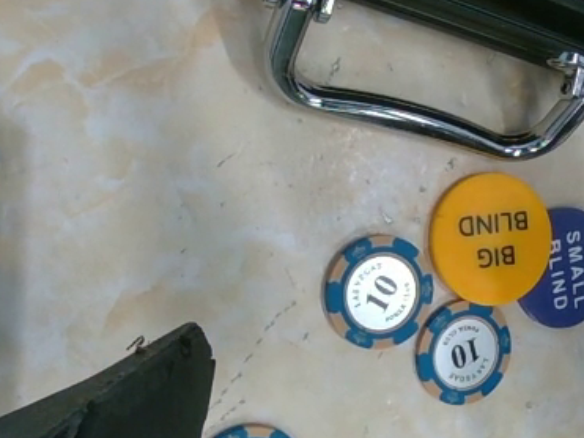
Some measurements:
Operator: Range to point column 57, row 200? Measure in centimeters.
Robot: 20.7 cm.
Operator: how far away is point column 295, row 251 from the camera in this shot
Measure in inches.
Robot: 8.9 in.
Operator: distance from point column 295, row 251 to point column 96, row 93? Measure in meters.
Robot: 0.075 m.
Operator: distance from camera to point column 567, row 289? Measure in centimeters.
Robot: 25.3 cm.
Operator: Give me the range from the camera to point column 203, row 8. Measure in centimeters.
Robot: 21.5 cm.
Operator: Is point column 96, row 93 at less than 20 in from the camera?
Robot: Yes.
